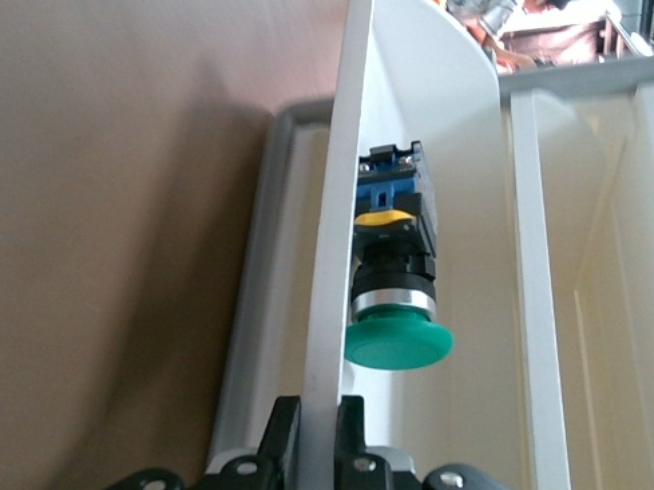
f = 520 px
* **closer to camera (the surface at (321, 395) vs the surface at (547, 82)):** the surface at (321, 395)
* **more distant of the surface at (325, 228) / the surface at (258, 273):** the surface at (258, 273)
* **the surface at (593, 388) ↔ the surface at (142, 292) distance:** 42.6 cm
